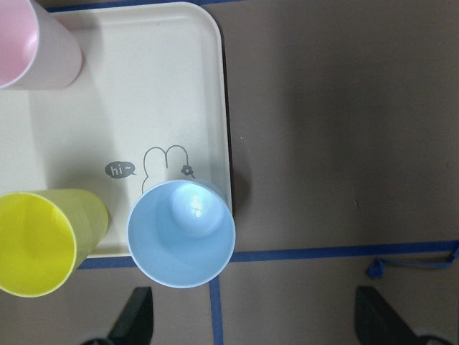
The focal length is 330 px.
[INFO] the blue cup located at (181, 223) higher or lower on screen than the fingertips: higher
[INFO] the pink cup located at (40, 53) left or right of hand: left
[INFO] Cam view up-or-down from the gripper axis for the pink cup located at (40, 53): up
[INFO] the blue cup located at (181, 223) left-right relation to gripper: left
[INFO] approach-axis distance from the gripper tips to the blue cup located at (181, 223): 15.0 cm
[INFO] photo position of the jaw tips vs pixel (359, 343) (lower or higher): higher
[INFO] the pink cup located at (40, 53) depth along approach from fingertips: 8.3 cm
